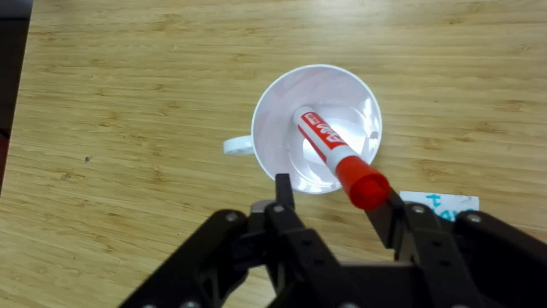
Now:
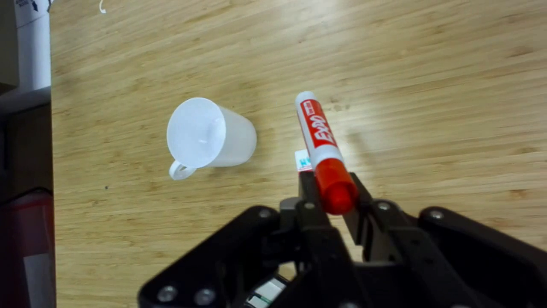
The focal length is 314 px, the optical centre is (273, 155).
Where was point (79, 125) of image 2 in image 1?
[65, 59]
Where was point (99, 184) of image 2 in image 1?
[77, 151]
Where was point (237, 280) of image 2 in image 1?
on the gripper
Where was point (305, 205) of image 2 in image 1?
on the gripper
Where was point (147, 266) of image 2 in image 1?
[125, 288]
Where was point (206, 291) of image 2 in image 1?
on the gripper
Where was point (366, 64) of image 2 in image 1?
out of view
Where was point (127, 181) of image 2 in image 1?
[120, 159]
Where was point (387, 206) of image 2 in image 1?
on the gripper
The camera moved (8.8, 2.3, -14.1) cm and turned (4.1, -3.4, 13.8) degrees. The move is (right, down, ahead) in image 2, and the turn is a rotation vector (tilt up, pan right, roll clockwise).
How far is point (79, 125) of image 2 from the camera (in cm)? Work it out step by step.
In image 1: (65, 59)
Lens distortion: small
With the camera's turn undone = (65, 59) rotated by (-4.1, 3.4, -13.8) degrees = (80, 133)
Parallax in y = 133 − 125 = 8 px, too small to triangulate
Estimated depth ≈ 50.6 cm
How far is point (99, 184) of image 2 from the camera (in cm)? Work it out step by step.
In image 1: (77, 151)
Lens distortion: small
With the camera's turn undone = (77, 151) rotated by (-4.1, 3.4, -13.8) degrees = (108, 216)
Parallax in y = 216 − 184 = 32 px
Pixels from centre = 216 − 155 = 61 px
Depth = (focal length × move down − pixels from centre × move ahead) ÷ parallax = (314 × 2.3 − 61 × (-14.1)) ÷ 32 = (722.2 − (-860.1)) ÷ 32 = 1582.3 ÷ 32 = 49.4 cm
